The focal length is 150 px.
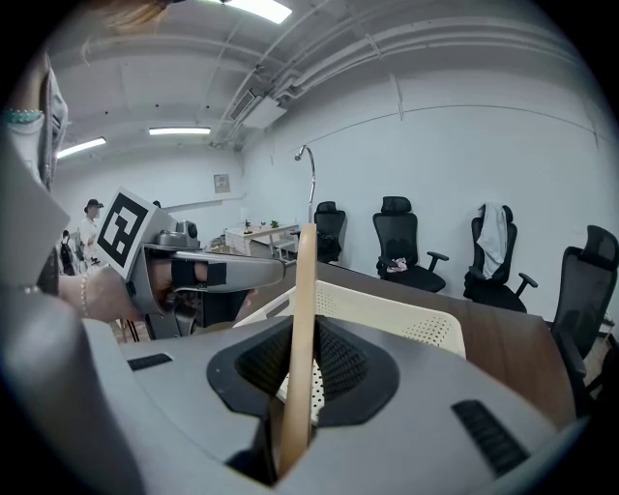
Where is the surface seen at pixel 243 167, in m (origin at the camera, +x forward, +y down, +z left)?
(4.094, -2.468, 2.129)

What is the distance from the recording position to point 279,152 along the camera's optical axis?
9.005 ft

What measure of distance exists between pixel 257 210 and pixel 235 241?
192.9 centimetres

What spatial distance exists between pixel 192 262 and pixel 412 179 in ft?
6.138

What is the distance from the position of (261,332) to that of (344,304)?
0.313m

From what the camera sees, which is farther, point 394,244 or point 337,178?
point 337,178

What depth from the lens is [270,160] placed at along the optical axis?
9.862ft

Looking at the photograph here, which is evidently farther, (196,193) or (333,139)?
(196,193)

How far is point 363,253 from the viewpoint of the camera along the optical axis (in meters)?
1.995

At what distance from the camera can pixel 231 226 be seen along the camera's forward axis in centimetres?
429.9

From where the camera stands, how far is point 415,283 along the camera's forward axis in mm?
1077

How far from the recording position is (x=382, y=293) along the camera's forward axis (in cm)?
52.3

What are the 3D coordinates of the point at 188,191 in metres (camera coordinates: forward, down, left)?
(3.150, -1.447, 3.307)

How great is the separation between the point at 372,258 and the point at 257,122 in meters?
3.251

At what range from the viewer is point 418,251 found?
4.748 ft

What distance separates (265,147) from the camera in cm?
303.5

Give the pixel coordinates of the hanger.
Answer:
(305, 320)

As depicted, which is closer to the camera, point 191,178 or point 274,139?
point 274,139
